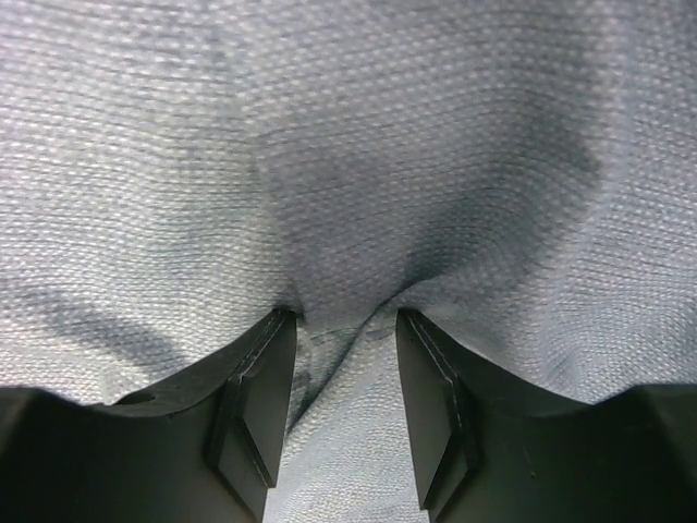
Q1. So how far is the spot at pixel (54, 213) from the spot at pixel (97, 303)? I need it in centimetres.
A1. A string stretched from the spot at pixel (54, 213) to the spot at pixel (97, 303) would measure 3.5 centimetres.

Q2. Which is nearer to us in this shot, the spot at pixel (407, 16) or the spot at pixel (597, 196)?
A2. Comparing the spot at pixel (407, 16) with the spot at pixel (597, 196), the nearer to the camera is the spot at pixel (407, 16).

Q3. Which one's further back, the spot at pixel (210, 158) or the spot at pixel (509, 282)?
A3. For the spot at pixel (210, 158) versus the spot at pixel (509, 282), the deeper object is the spot at pixel (509, 282).

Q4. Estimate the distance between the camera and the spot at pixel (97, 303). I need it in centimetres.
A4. In camera coordinates, the spot at pixel (97, 303) has a depth of 14.0 centimetres.

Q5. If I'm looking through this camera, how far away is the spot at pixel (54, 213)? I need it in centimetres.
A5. Judging by eye, the spot at pixel (54, 213) is 11.8 centimetres from the camera.

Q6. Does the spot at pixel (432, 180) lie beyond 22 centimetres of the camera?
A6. no

